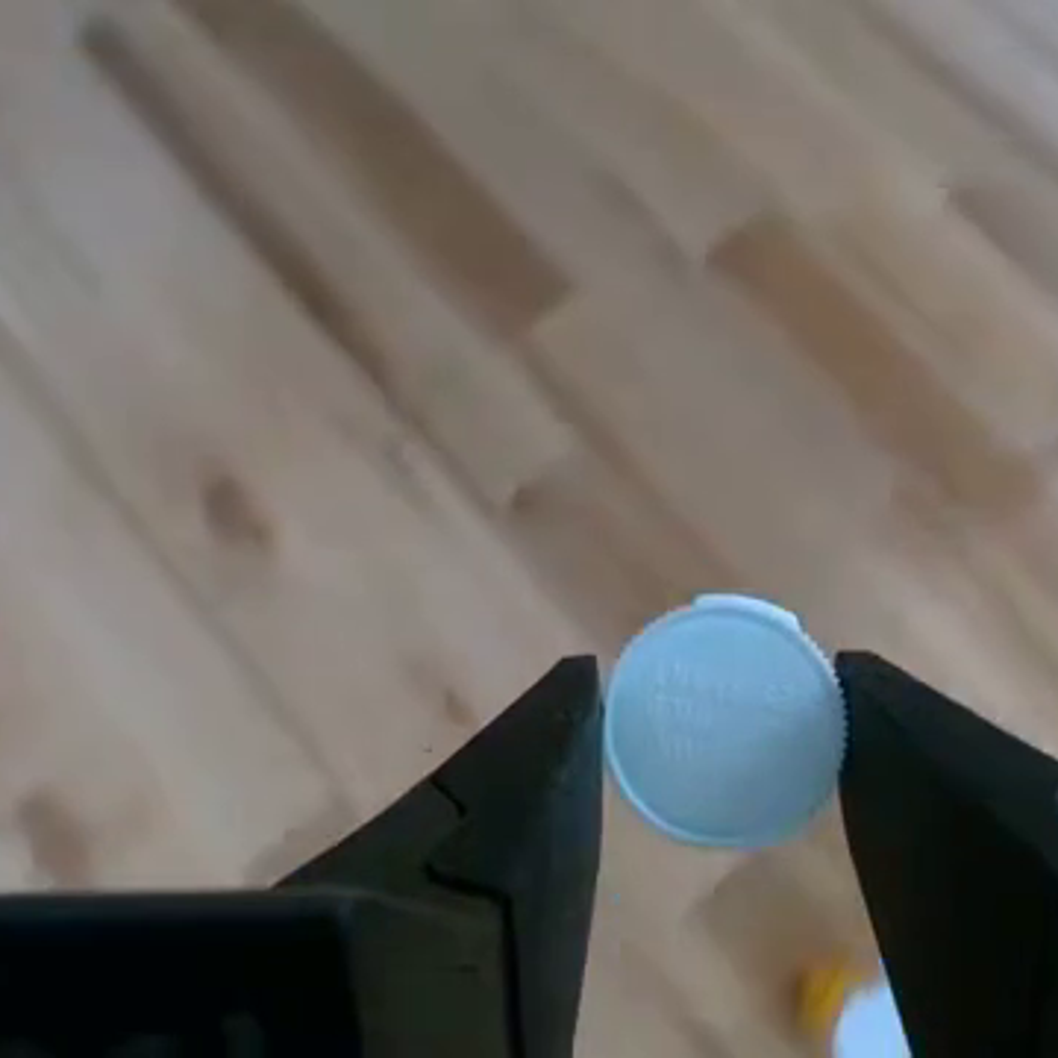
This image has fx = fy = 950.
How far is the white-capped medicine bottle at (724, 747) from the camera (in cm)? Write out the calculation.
True size ~ 2.6 cm
Edges: (724, 595), (724, 844)
Size in the image = 844 - 595 = 249 px
Depth = focal length * true size / size in the image = 950 * 2.6 / 249 = 9.9 cm
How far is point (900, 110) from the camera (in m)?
0.392
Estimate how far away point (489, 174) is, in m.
0.376
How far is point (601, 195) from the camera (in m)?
0.375
